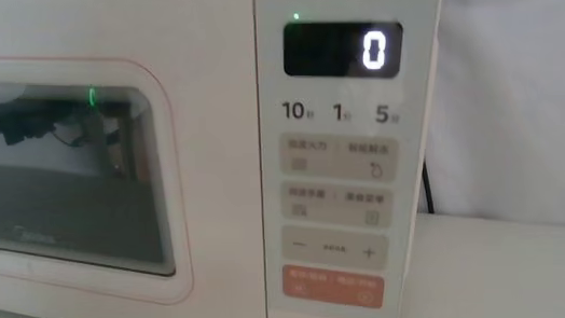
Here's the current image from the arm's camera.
With the gripper opened to 4 cm, will the display seen at (343, 49) fit between the fingers? Write 1 for yes and 0 for no.
1
The button seen at (312, 245): how long (centimeters)? Digits only.
5.6
For this image, determine the depth of the button seen at (312, 245). Measure in centimeters. Digits only.
23.2
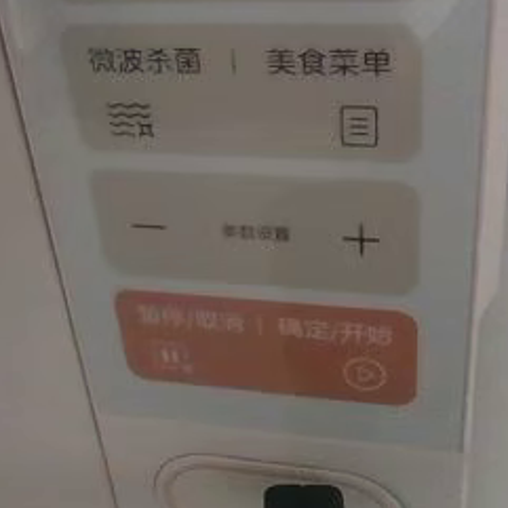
For this image, determine the depth of the button seen at (230, 228). Measure in centimeters. Digits only.
14.4
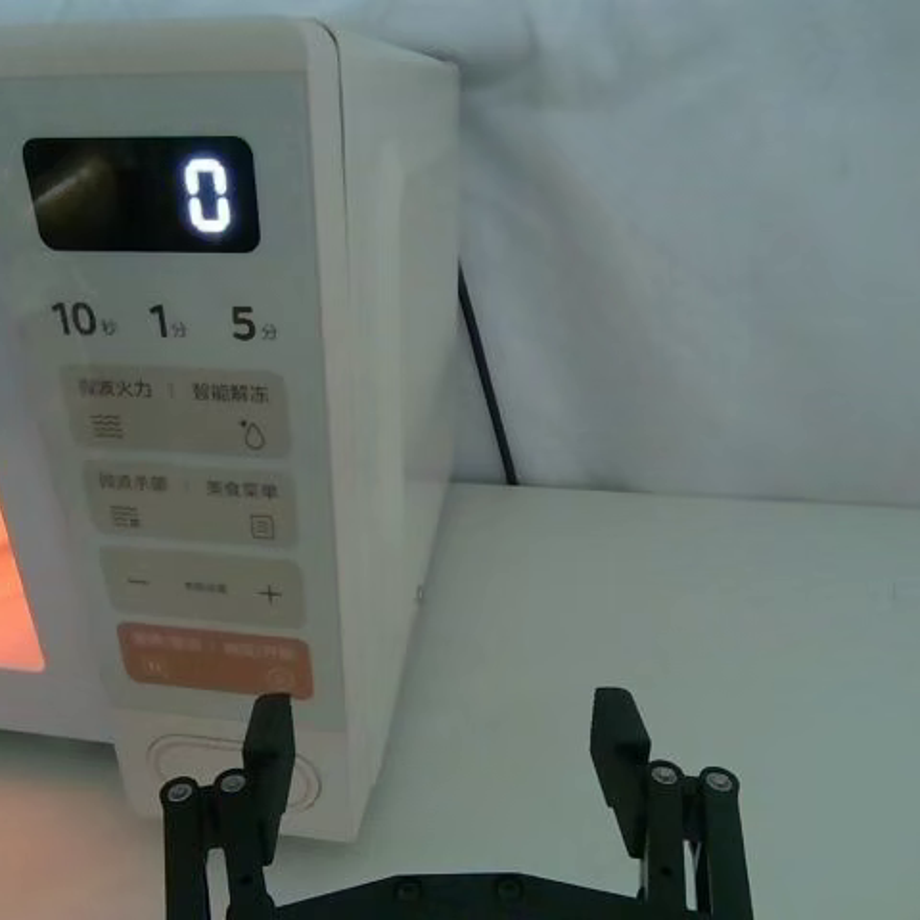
For this image, determine the depth of the button seen at (179, 756). Measure in centimeters. Digits only.
23.6
